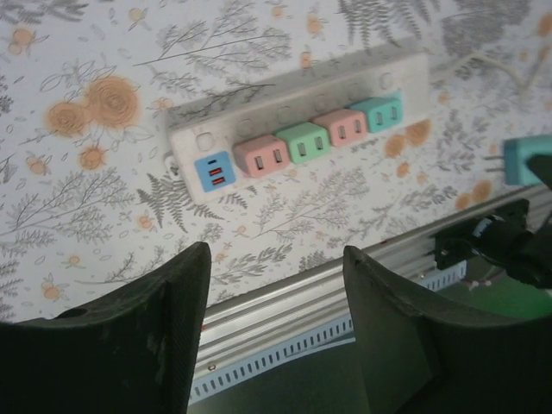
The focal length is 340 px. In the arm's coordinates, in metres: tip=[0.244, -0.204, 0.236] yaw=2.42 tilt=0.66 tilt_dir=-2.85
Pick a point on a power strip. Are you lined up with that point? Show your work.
Power strip: pixel (203, 144)
Where the gripper would land if lowered straight down: (199, 167)
Gap right in the image ~ 0.006 m
Gap up in the image ~ 0.022 m
Image right, in the arm's axes = (cos(yaw), sin(yaw)) = (cos(2.42), sin(2.42)) = (-0.751, 0.661)
Image up, in the arm's axes = (-sin(yaw), cos(yaw)) = (-0.661, -0.751)
Move = gap right * image right + gap up * image up = 0.006 * (-0.751, 0.661) + 0.022 * (-0.661, -0.751) = (-0.019, -0.013) m
Target = tip + move = (0.244, -0.204) + (-0.019, -0.013) = (0.225, -0.217) m
Length of the move = sqrt((-0.019)**2 + (-0.013)**2) = 0.023 m
Lined up (within 0.02 m)? 0.023 >= 0.02, so no
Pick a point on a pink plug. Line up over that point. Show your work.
Pink plug: pixel (346, 125)
Where the gripper would land if lowered straight down: (199, 167)
Gap right in the image ~ 0.133 m
Gap up in the image ~ 0.038 m
Image right, in the arm's axes = (cos(yaw), sin(yaw)) = (cos(2.42), sin(2.42)) = (-0.751, 0.661)
Image up, in the arm's axes = (-sin(yaw), cos(yaw)) = (-0.661, -0.751)
Move = gap right * image right + gap up * image up = 0.133 * (-0.751, 0.661) + 0.038 * (-0.661, -0.751) = (-0.125, 0.059) m
Target = tip + move = (0.244, -0.204) + (-0.125, 0.059) = (0.119, -0.145) m
Length of the move = sqrt((-0.125)**2 + 0.059**2) = 0.138 m
Lined up before the move (within 0.02 m)? 0.138 >= 0.02, so no
